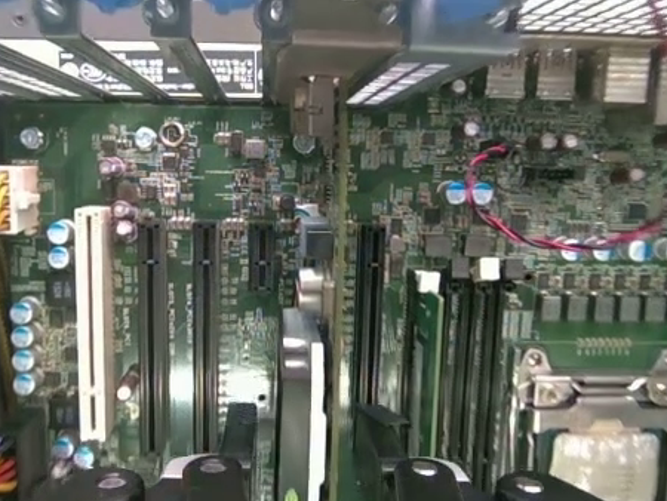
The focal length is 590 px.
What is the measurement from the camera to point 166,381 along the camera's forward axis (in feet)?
0.723

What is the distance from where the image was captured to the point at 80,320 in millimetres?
203

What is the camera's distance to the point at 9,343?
0.212 metres

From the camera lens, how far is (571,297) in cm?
23.2

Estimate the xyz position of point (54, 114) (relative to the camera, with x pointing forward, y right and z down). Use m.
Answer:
(0.203, -0.102, -0.050)

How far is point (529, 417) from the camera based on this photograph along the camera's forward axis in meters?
0.238

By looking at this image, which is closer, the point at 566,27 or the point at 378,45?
the point at 378,45

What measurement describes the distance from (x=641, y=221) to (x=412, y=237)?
0.089 meters

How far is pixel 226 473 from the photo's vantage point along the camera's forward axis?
10.2cm

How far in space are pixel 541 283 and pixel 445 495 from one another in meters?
0.152

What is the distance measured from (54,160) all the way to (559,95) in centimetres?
18.2

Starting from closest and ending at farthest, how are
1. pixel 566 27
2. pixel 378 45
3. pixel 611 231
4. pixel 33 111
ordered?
pixel 378 45 < pixel 566 27 < pixel 33 111 < pixel 611 231

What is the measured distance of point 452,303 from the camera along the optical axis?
0.228m

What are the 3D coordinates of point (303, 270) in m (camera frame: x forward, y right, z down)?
(0.163, -0.009, 0.006)

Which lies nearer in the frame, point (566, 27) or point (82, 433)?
point (566, 27)

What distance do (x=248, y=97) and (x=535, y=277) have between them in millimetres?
129

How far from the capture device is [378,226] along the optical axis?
21.9 cm

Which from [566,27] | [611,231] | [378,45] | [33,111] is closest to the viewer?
[378,45]

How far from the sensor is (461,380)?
0.233 meters

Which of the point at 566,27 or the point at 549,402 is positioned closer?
the point at 566,27

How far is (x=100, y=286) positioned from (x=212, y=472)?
121mm

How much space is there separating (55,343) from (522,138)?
192 millimetres

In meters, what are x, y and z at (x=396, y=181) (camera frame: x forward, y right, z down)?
(0.222, 0.023, -0.026)
